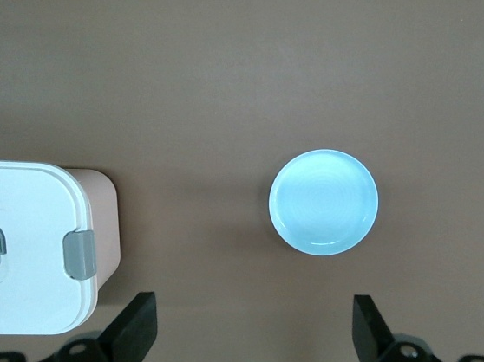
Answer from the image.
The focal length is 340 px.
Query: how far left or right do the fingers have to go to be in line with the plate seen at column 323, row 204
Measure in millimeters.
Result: 90 to the right
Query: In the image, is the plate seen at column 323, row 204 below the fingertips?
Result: No
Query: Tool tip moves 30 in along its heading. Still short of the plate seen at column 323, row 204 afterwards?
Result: No
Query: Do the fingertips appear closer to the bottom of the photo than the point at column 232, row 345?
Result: No
